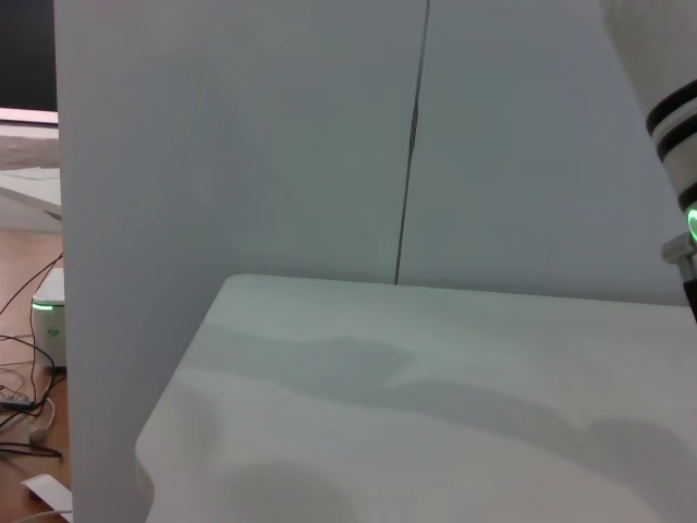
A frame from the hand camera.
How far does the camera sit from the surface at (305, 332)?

593 mm

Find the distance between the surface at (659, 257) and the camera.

745 mm

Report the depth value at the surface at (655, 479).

430 mm

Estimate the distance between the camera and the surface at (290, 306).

649 mm

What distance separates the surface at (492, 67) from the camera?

682 mm

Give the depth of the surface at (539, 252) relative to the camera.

745 mm

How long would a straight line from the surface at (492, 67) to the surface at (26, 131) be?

4851 mm

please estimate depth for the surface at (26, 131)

4773 mm

